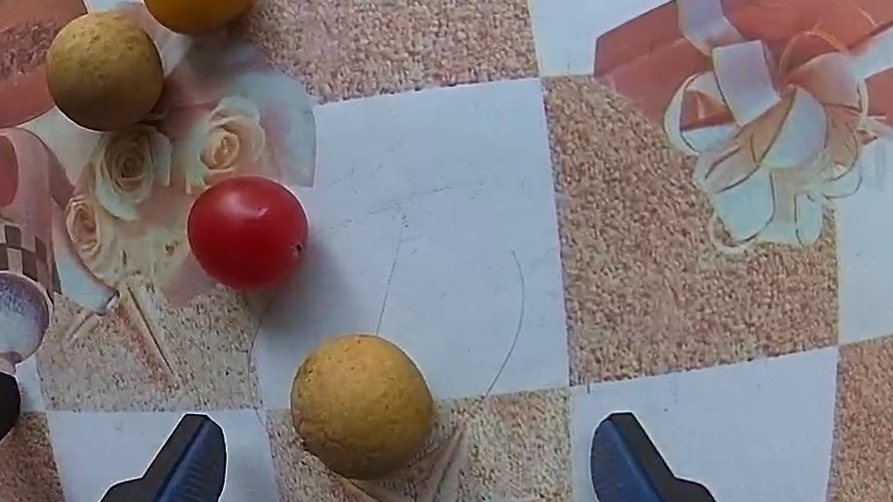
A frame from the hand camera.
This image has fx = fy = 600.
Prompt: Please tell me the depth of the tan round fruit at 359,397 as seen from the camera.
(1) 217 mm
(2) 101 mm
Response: 2

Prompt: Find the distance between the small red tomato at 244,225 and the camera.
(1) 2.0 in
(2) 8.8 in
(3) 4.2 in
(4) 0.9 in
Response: 3

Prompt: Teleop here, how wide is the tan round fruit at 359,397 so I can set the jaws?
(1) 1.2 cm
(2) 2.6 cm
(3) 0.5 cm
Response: 2

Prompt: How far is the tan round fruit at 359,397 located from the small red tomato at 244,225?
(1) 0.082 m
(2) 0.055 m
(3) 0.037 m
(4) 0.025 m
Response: 3

